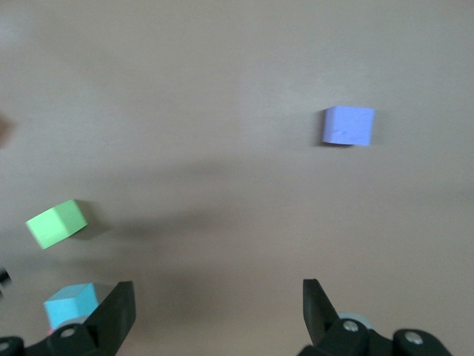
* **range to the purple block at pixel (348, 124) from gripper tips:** 37 cm
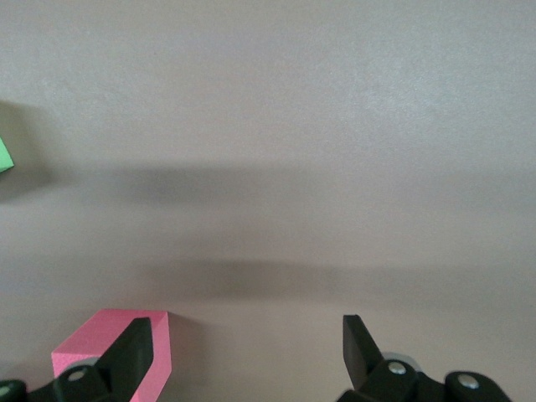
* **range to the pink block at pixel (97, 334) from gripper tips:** 15 cm
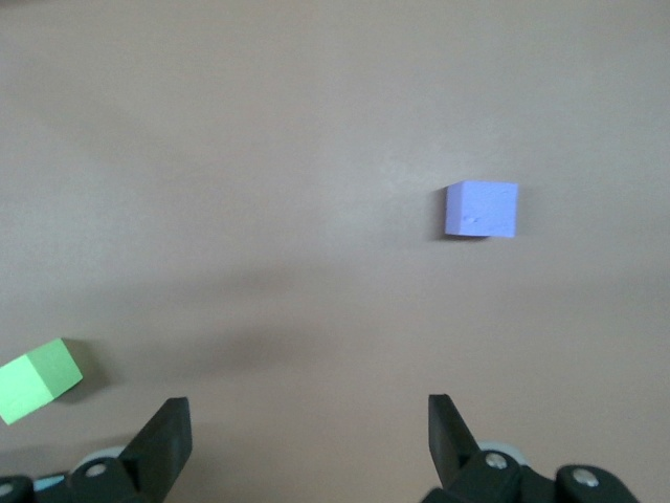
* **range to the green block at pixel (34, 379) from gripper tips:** 43 cm
